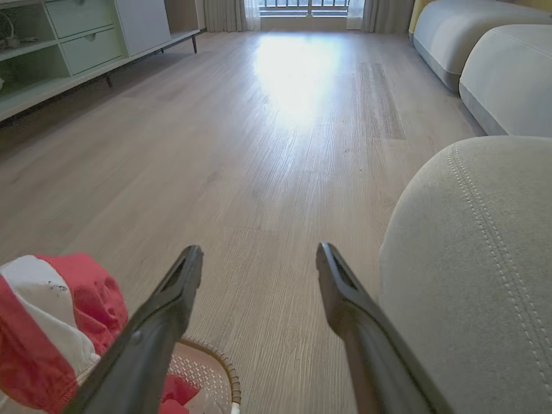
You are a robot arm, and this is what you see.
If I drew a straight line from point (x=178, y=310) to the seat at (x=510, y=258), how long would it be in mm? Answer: 249
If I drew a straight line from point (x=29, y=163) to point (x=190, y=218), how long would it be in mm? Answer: 779
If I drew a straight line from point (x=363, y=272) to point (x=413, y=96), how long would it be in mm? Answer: 1201
